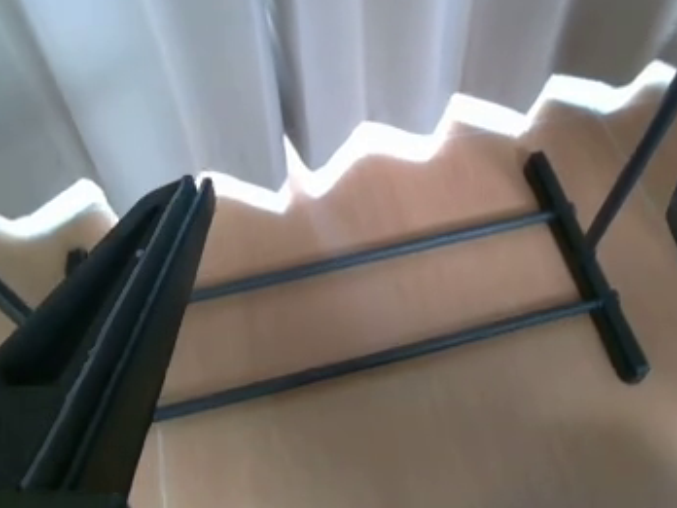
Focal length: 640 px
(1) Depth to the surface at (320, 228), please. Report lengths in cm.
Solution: Depth: 102.5 centimetres.
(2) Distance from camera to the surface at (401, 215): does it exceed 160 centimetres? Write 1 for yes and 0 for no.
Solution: 0
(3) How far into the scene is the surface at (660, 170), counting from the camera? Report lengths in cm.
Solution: It's roughly 106.1 centimetres from the lens.
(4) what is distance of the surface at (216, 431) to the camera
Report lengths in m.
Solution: Close to 0.877 metres.
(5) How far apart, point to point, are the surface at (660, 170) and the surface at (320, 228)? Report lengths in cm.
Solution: Roughly 60.0 centimetres.
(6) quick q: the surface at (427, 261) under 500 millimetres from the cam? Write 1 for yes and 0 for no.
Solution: 0
